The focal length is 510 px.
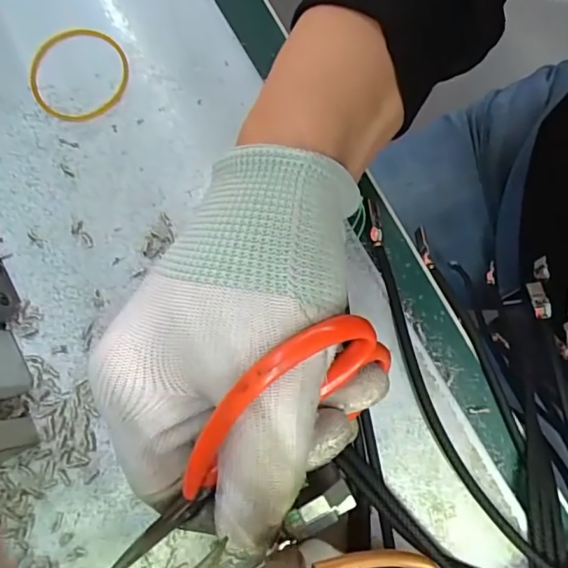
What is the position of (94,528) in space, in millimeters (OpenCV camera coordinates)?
(-77, 100, 207)

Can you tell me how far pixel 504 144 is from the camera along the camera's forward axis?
1.397 feet

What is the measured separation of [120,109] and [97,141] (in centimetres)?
1.8

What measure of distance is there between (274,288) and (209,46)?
0.508 ft

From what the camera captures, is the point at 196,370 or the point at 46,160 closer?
the point at 196,370

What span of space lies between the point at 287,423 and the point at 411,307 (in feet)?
0.363

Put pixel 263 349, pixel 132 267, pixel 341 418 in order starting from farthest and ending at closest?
1. pixel 132 267
2. pixel 341 418
3. pixel 263 349

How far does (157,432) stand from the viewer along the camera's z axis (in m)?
0.152

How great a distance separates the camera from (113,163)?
23.2cm

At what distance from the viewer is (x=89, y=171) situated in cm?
23.3

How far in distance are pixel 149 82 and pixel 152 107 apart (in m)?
0.013

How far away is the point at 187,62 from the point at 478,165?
28.7 centimetres

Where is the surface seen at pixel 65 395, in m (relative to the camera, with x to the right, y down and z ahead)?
(-0.093, 0.048, 0.216)

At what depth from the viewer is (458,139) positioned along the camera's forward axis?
16.81 inches

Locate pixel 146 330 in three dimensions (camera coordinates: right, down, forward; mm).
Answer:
(-39, 13, 144)

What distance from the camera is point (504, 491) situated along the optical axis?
203 millimetres

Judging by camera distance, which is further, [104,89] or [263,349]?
[104,89]

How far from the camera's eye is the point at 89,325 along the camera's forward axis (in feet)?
0.724

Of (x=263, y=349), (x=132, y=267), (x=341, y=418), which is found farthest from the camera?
(x=132, y=267)

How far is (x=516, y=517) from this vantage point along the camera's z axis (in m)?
0.201

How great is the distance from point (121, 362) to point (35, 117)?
0.154 meters

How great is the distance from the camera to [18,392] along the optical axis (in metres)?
0.214

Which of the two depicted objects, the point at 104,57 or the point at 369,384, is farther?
the point at 104,57
